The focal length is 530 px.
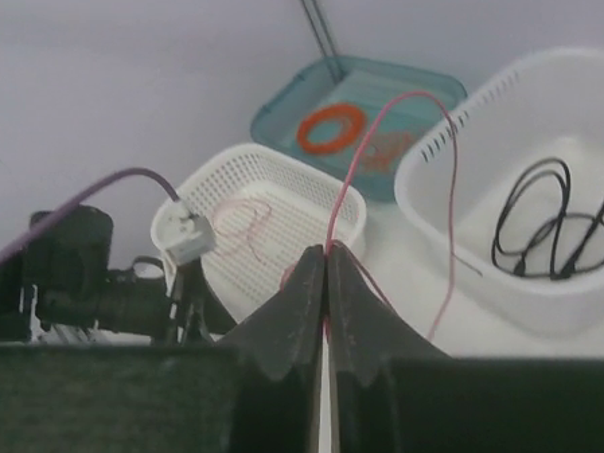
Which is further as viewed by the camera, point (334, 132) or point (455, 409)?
point (334, 132)

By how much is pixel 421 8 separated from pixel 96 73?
52.5 cm

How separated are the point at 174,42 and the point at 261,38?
0.584 ft

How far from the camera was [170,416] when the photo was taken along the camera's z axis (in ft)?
0.107

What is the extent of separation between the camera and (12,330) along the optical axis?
47.6 cm

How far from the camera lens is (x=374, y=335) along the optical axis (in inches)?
3.35

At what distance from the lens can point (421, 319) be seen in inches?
26.72

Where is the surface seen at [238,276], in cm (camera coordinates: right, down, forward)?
(-9.9, 7.8, 84.2)

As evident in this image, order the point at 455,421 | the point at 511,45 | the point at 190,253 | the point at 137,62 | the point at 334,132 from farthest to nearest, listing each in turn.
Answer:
1. the point at 334,132
2. the point at 137,62
3. the point at 511,45
4. the point at 190,253
5. the point at 455,421

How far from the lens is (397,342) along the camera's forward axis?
82 mm

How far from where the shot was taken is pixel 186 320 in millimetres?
524

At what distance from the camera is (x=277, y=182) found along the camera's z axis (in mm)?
922

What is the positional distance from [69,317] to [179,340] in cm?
10.3

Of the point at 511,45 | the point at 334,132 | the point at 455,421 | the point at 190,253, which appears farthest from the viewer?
the point at 334,132

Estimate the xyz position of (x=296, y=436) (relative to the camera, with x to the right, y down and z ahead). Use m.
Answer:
(0.000, 0.021, 0.053)

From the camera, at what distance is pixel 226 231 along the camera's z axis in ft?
3.011

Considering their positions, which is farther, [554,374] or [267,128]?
[267,128]

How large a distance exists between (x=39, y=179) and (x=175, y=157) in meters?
0.230

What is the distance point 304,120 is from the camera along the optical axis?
3.386 feet

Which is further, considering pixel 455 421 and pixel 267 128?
pixel 267 128

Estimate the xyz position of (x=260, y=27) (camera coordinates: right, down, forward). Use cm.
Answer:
(-7.8, -37.6, 97.7)

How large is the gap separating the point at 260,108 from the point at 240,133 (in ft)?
0.215

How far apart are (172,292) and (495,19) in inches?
22.93
